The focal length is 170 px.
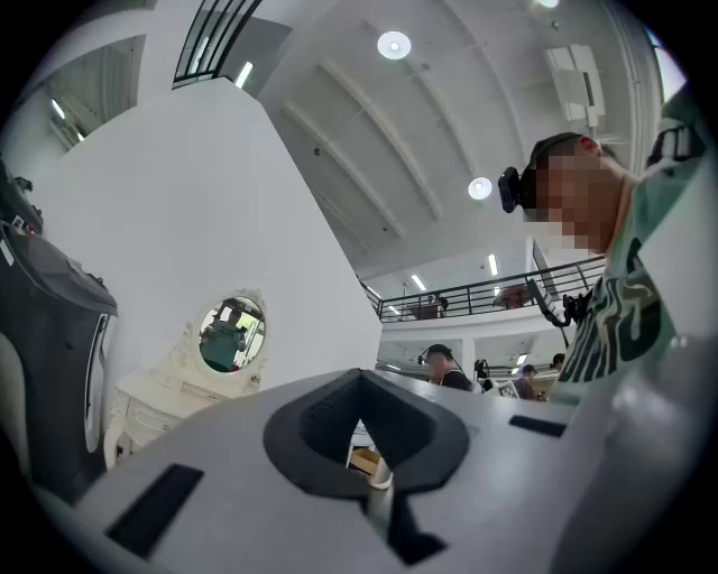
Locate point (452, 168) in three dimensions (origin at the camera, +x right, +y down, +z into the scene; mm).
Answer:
(2724, -3414, 3893)

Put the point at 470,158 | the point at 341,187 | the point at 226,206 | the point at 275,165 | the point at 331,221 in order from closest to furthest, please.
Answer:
the point at 226,206, the point at 275,165, the point at 470,158, the point at 341,187, the point at 331,221

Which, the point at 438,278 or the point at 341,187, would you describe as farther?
the point at 438,278

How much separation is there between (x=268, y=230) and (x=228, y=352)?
1.075m

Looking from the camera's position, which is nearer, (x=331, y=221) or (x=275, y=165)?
(x=275, y=165)

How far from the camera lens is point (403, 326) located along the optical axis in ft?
14.031

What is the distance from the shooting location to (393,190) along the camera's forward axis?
4.838m

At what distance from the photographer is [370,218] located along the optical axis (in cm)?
556.6

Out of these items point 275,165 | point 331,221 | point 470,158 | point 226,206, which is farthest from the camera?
point 331,221

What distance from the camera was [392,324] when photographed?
15.041ft

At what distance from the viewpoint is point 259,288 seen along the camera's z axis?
4.130 ft

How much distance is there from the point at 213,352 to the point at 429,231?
6146mm

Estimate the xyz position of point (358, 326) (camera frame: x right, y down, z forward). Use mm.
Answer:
(13, 489, 2080)

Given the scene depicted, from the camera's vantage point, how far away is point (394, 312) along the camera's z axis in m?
5.113

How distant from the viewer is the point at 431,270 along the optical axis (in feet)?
18.848

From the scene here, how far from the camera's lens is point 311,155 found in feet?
13.116

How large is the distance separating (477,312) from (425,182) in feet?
12.967

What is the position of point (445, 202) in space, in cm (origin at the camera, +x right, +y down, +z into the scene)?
(281.3, -272.1, 470.6)

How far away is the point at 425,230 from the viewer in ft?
18.036

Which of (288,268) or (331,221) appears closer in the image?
(288,268)

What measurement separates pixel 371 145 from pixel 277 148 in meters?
3.520

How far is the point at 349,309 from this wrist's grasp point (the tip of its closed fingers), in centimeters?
191.6

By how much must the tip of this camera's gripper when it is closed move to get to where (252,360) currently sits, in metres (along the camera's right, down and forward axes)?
(-0.793, 0.496, 0.995)

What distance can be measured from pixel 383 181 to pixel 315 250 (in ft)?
14.006

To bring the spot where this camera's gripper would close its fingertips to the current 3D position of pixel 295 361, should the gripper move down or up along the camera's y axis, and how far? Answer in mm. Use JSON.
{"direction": "down", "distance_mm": 590}

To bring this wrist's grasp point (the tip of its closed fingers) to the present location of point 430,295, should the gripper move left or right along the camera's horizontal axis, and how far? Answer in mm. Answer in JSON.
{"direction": "right", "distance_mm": 2005}

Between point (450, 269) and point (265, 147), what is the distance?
19.444 feet
